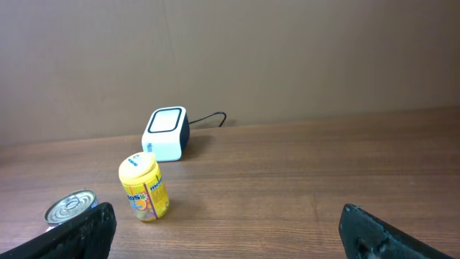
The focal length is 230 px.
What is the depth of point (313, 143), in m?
0.50
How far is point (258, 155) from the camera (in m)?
0.49
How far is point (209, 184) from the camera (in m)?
0.42
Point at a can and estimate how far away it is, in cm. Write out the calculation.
Location: (139, 173)
Edge pixels: (132, 155), (157, 218)
Apparent size = √((157 − 132)² + (218 − 155)²) = 68 px
Physical size ≈ 10.2 cm
Distance = focal length × physical size / apparent size = 230 × 10.2 / 68 = 34.5 cm
